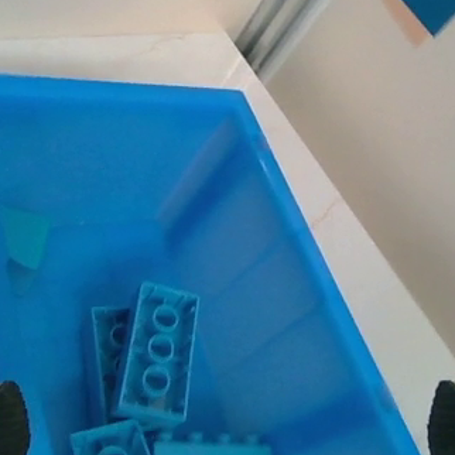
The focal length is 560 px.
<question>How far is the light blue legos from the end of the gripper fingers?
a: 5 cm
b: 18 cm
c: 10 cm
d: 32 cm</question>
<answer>b</answer>
